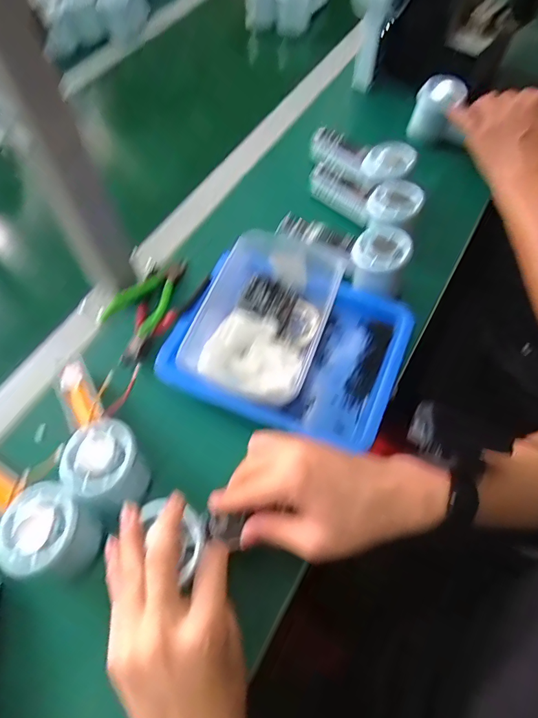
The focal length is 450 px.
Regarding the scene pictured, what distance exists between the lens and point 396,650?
1.428 feet

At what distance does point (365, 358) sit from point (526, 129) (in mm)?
300

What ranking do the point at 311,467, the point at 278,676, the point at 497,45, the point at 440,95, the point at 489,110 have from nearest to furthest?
the point at 311,467
the point at 278,676
the point at 489,110
the point at 440,95
the point at 497,45

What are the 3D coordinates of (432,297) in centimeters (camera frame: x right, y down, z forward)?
(24.0, -9.1, 65.7)

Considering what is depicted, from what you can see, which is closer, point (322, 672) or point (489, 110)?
point (322, 672)

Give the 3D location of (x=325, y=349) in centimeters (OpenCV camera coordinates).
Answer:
(5.9, -1.0, 46.7)

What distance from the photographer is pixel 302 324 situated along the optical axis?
18.54 inches

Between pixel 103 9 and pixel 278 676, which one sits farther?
pixel 103 9

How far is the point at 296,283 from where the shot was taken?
485 millimetres

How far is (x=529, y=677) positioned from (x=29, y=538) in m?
0.338

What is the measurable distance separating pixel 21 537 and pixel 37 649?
11.2cm

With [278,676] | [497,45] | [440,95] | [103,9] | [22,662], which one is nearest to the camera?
[22,662]

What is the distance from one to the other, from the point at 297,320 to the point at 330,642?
32.4 centimetres

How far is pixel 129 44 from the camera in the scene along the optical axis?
2.580 feet

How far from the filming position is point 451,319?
2.207 feet

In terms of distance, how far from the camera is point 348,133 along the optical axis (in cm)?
79.8

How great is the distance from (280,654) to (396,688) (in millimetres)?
111

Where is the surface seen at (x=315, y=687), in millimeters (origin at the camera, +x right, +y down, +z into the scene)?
(44, 309, 421)

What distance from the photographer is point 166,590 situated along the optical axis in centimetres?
26.8

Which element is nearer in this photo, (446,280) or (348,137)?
(446,280)

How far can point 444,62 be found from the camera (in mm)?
734

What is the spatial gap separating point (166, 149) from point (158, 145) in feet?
0.085

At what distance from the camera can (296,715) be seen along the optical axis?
1.330ft
